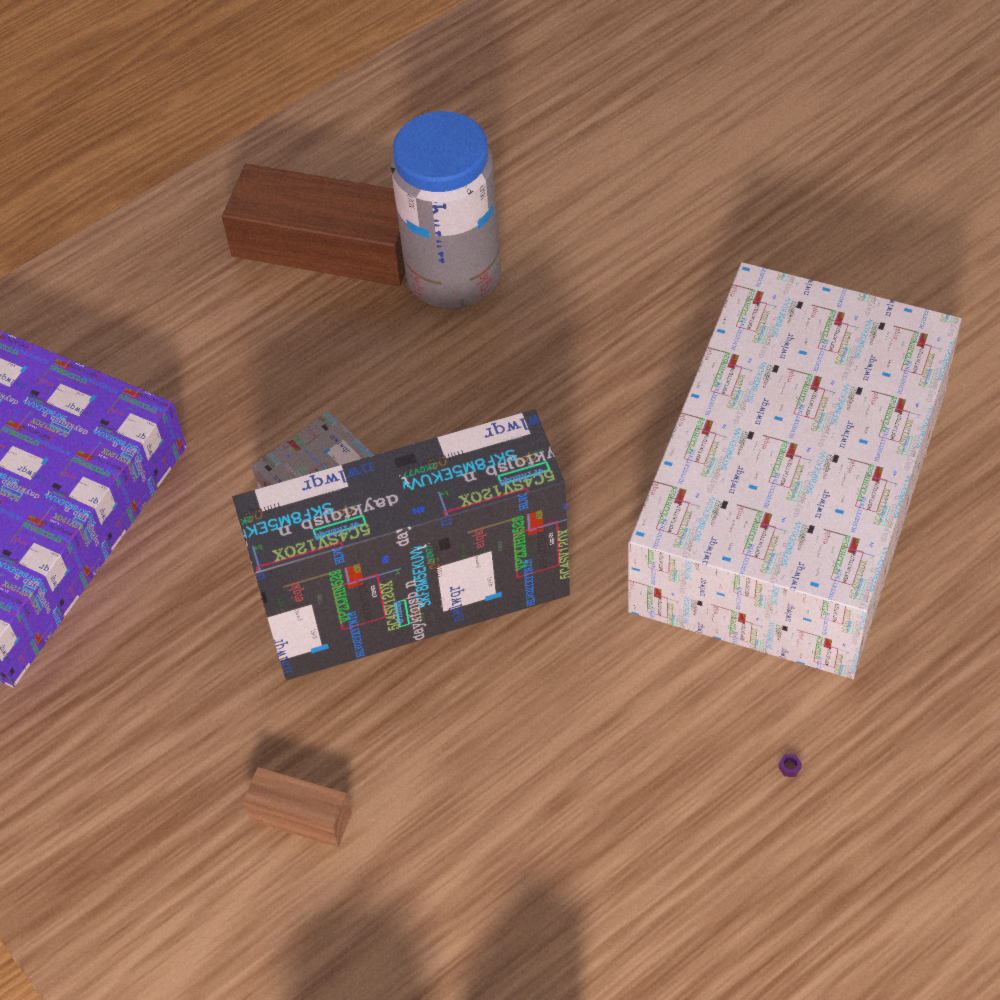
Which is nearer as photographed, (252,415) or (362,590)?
(362,590)

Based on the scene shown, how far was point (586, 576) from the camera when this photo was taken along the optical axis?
55.98 inches

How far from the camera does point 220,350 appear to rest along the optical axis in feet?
5.072

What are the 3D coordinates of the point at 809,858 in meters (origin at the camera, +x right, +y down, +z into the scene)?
(0.196, 0.227, 1.300)

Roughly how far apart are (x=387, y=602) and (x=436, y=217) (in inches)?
11.58

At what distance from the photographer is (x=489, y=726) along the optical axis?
53.63 inches

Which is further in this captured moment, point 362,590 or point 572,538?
point 572,538

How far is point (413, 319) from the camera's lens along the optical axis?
1553mm

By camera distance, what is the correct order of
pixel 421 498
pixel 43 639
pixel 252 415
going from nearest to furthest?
pixel 421 498 → pixel 43 639 → pixel 252 415

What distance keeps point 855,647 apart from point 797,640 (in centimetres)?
4.0

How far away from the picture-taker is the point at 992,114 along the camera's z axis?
5.373 feet

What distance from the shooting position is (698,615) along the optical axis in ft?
4.504

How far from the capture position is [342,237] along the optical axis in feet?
5.045

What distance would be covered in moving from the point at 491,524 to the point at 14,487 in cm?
34.8

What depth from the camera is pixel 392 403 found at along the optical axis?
1.511 metres

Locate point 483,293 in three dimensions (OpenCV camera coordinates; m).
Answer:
(-0.012, -0.156, 1.548)

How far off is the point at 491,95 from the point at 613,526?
0.428m
